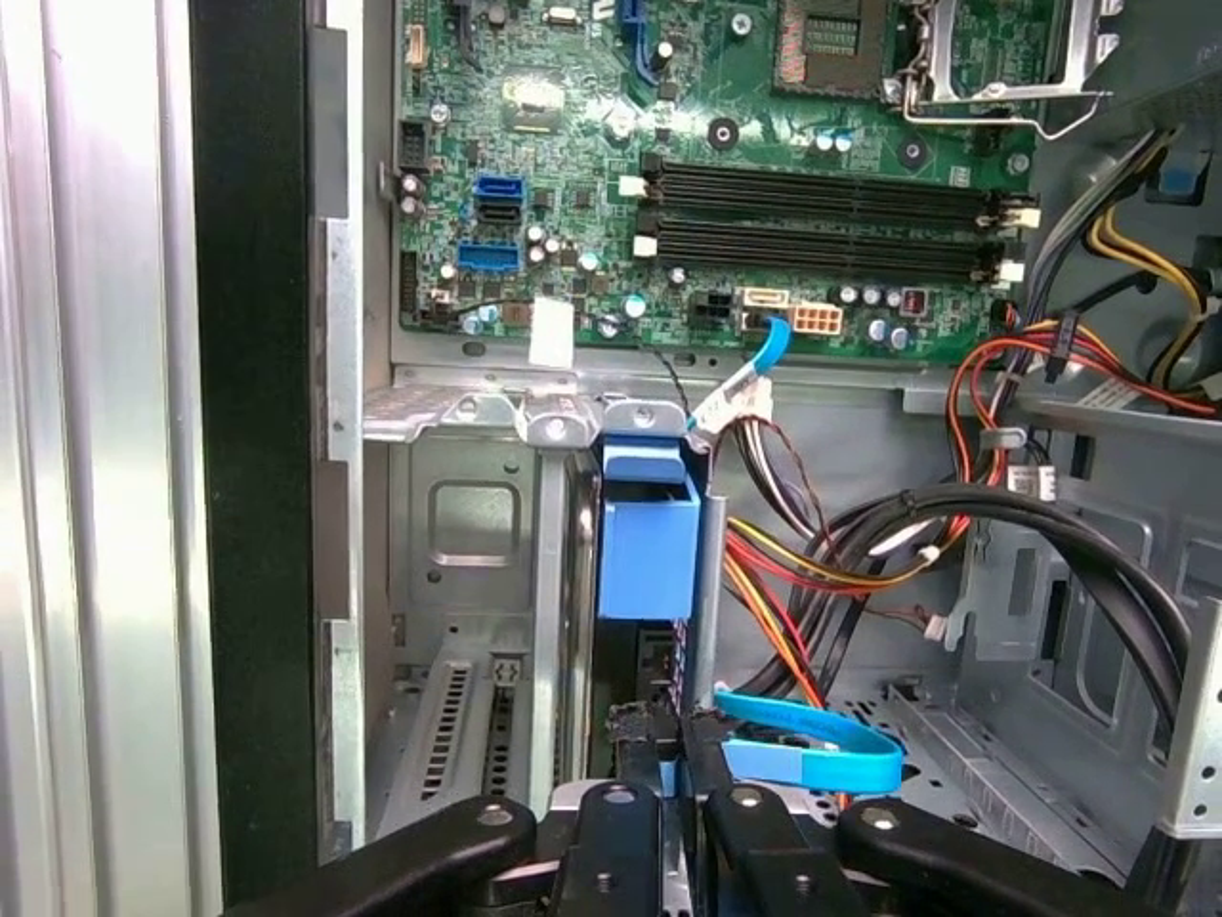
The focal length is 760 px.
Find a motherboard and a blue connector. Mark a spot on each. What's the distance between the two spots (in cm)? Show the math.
Motherboard: at (690, 170), depth ≈ 28.3 cm
Blue connector: at (478, 256), depth ≈ 28.6 cm
Offset across the image ≈ 8.6 cm
Depth offset = 28.6 − 28.3 = 0.3 cm
Straight-line distance = √(offset across the image² + depth offset²) = √(8.6² + 0.3²) = 8.6 cm
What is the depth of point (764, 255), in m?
0.292
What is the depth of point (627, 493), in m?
0.163
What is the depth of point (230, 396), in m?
0.135
